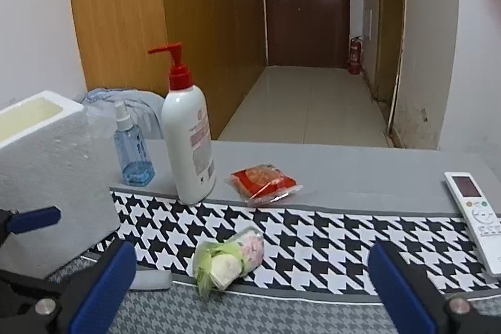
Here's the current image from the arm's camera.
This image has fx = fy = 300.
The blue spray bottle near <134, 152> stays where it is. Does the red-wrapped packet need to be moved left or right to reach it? left
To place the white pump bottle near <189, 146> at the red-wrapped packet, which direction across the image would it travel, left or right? right
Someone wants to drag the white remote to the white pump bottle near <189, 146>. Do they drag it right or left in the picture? left
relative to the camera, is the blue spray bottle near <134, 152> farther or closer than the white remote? farther
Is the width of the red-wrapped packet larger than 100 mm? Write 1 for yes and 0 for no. 0
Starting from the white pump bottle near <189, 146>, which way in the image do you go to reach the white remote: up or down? down
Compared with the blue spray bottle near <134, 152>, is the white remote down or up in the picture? down
